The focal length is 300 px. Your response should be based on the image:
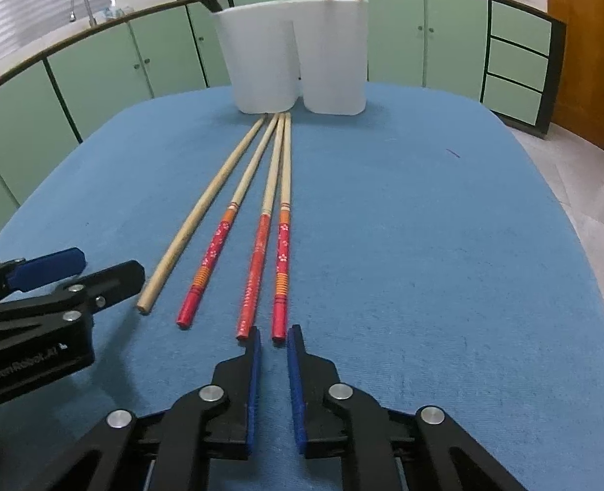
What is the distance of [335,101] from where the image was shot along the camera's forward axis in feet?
0.905

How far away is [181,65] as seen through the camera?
1.470 meters

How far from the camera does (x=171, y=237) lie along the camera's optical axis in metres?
0.182

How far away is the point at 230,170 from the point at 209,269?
0.101 meters

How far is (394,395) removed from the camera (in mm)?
108

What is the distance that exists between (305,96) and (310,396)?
0.287 metres

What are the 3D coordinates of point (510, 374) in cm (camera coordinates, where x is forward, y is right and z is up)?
(10.4, 9.9, -5.7)

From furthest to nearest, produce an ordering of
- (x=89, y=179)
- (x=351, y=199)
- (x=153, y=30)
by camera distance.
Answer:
(x=153, y=30) → (x=89, y=179) → (x=351, y=199)

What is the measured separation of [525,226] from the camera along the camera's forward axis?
16.6 cm

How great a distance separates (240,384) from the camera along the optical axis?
79 millimetres

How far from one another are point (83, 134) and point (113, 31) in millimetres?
567

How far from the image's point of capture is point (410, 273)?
14.9 cm

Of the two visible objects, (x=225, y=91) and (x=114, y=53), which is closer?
(x=225, y=91)

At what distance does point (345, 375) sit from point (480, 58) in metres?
1.873

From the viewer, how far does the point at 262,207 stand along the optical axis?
7.51 inches

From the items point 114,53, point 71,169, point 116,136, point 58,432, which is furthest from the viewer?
point 114,53

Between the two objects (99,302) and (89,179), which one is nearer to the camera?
(99,302)

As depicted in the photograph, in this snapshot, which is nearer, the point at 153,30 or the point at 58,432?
the point at 58,432

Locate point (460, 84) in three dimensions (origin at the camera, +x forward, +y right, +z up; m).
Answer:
(1.415, 0.962, 0.954)

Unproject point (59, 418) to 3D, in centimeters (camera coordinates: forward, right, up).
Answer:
(9.7, -12.3, -8.9)

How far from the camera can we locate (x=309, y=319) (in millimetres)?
136

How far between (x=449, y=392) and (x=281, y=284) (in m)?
0.093

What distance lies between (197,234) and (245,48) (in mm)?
197
